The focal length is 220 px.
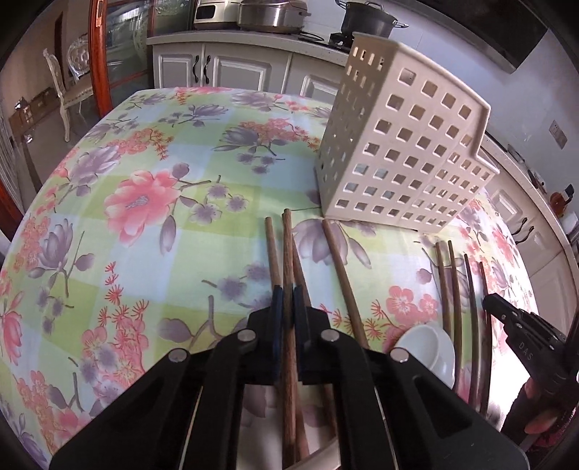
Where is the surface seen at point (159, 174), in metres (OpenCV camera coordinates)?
(-0.126, -0.062, 0.186)

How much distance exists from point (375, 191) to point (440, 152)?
61 millimetres

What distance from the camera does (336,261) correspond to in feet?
0.548

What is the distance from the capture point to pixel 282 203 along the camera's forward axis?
7.59 inches

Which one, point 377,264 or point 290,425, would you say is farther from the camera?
point 377,264

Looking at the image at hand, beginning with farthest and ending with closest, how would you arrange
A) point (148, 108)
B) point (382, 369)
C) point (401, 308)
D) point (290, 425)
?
point (148, 108)
point (401, 308)
point (290, 425)
point (382, 369)

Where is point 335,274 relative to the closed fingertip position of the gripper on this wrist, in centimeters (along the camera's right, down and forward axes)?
(3.5, -0.7, 3.3)

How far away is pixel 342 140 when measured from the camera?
150 mm

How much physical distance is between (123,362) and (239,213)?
0.143 meters

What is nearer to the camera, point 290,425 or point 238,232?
point 290,425

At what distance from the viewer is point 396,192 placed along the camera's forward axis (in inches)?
6.30

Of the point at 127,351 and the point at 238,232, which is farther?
the point at 238,232

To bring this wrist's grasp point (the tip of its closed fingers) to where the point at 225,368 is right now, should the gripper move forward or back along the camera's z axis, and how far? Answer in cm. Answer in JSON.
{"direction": "back", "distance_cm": 7.4}

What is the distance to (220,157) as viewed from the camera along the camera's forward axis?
0.702ft

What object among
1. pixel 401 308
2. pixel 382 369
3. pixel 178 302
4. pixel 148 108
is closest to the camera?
pixel 382 369

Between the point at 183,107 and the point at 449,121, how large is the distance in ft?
1.121

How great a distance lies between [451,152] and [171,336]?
8.93 inches

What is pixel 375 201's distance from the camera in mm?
170

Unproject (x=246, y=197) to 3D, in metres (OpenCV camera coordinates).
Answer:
(-0.036, -0.035, 0.189)

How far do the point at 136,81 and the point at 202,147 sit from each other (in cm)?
127.3

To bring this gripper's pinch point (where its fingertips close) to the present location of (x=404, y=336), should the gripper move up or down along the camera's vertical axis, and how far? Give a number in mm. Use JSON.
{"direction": "down", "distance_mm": 36}

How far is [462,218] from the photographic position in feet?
0.843

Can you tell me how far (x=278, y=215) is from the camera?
0.604ft

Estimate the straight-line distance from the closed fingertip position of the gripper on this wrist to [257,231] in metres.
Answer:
0.061

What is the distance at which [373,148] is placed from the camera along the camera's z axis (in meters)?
0.130

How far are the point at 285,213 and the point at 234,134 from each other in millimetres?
139

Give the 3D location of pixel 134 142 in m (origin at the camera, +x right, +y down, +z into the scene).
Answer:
(-0.189, -0.117, 0.208)
